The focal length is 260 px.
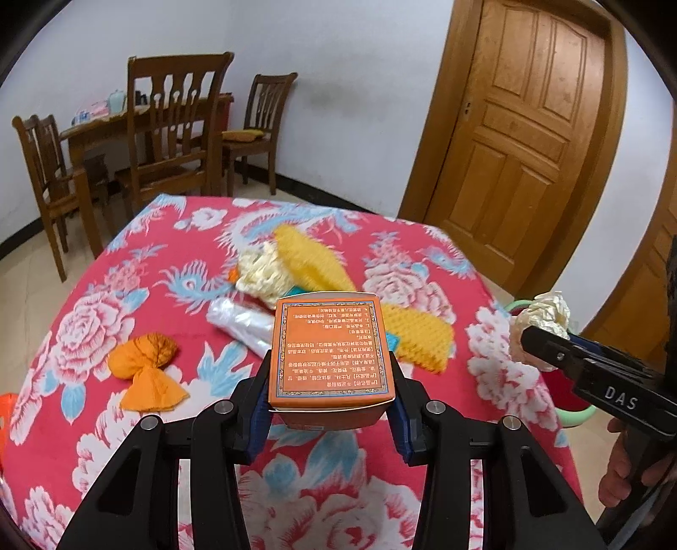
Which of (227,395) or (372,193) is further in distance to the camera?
(372,193)

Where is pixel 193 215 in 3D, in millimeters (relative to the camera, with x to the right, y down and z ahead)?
(-219, -117, 357)

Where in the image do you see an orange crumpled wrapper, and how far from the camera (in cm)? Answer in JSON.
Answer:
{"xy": [146, 367], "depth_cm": 15.2}

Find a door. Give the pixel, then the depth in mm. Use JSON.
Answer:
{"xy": [529, 140], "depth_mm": 951}

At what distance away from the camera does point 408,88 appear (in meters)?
1.032

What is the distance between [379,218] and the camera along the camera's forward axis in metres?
0.458

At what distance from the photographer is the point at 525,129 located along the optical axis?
93.5cm

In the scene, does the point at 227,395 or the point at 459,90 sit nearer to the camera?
the point at 227,395

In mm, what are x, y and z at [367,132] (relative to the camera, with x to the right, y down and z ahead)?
(200, -914, 1314)

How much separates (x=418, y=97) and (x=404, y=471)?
148.7 cm

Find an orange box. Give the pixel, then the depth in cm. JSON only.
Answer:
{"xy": [329, 351], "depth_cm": 9.3}

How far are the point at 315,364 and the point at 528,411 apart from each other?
0.256 m

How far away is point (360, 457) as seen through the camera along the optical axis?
15.6cm

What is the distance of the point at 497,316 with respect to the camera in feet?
0.990

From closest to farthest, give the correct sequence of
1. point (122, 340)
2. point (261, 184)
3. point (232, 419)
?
point (232, 419), point (122, 340), point (261, 184)

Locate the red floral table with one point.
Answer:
[105, 297]

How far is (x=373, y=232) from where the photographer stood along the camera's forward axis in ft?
1.340

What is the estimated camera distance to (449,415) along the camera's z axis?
6.8 cm

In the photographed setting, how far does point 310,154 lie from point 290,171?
23.0 cm

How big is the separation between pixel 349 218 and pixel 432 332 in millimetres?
262

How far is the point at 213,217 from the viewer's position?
36.2cm

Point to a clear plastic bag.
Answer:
(240, 323)
